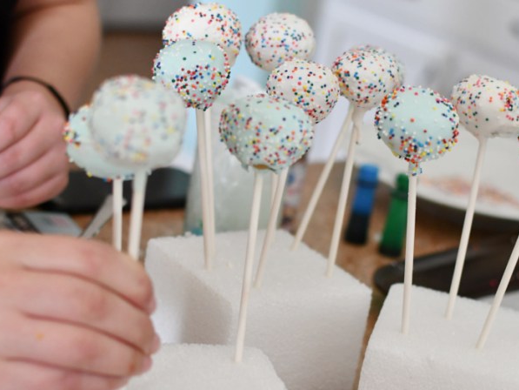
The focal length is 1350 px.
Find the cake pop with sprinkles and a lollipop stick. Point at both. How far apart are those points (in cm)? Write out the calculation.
Cake pop with sprinkles: at (136, 122), depth ≈ 54.8 cm
Lollipop stick: at (134, 237), depth ≈ 59.4 cm
Offset across the image ≈ 4.7 cm
Depth offset = 59.4 − 54.8 = 4.6 cm
Straight-line distance = √(offset across the image² + depth offset²) = √(4.7² + 4.6²) = 6.6 cm
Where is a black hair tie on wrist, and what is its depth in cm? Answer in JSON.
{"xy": [44, 84], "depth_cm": 96.3}
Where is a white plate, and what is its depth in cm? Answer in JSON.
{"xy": [496, 181], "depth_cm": 117.1}
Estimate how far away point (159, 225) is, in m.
0.954
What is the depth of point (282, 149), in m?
0.606
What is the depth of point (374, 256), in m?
0.966
